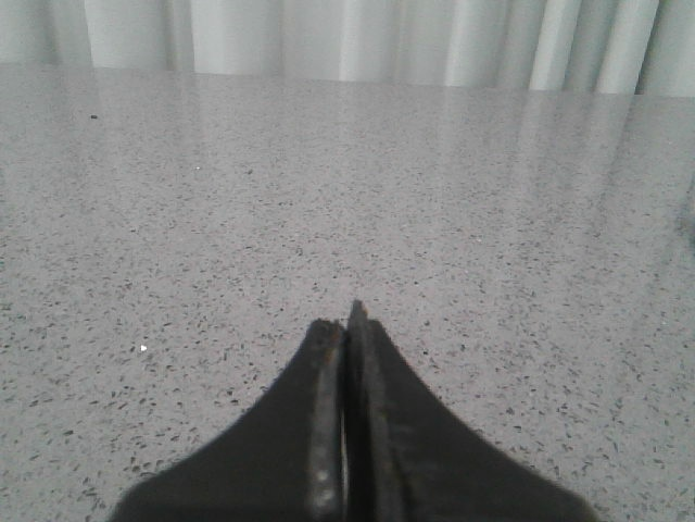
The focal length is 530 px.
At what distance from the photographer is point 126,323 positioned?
22.7cm

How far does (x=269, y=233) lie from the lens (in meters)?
0.30

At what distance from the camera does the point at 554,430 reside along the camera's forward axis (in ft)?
0.61

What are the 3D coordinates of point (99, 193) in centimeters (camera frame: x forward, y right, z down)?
(34.0, -15.8, -2.8)

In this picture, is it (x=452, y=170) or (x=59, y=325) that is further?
(x=452, y=170)

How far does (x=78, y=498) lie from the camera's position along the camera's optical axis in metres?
0.15

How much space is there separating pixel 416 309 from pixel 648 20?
590mm

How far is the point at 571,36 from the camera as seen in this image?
64.7 centimetres

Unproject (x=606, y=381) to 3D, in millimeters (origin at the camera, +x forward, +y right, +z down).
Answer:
(210, 101, 56)

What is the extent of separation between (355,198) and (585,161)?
8.30 inches

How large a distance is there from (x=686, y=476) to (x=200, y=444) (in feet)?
0.52

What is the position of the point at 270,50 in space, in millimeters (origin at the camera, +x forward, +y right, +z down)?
(661, -96, -230)

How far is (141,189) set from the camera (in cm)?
34.9

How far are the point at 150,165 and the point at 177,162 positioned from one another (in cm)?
1.9

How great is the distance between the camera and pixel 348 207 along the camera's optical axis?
34.0 cm

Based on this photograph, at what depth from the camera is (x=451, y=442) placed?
0.238 feet

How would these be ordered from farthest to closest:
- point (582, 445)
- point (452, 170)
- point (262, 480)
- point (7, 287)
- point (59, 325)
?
point (452, 170)
point (7, 287)
point (59, 325)
point (582, 445)
point (262, 480)

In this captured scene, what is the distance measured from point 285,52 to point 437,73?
0.19 m

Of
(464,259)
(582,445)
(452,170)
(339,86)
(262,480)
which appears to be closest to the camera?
(262,480)

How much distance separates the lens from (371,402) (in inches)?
3.28

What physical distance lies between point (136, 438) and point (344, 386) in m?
0.10

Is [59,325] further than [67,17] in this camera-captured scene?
No

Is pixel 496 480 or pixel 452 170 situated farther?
pixel 452 170
